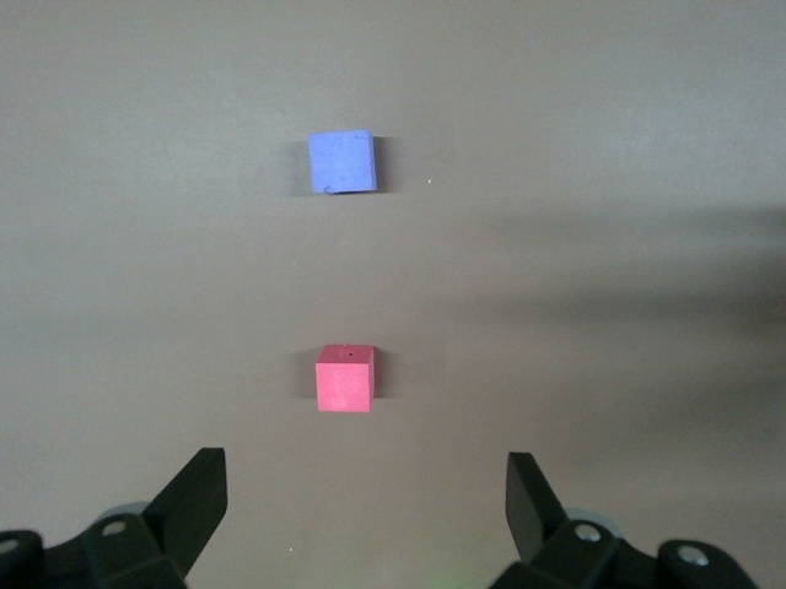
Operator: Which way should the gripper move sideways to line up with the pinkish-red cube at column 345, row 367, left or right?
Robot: left
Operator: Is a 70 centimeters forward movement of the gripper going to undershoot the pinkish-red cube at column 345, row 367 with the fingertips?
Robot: no
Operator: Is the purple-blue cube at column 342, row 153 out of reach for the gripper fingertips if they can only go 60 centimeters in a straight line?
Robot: no
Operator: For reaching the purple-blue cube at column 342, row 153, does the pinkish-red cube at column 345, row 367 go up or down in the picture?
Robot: up
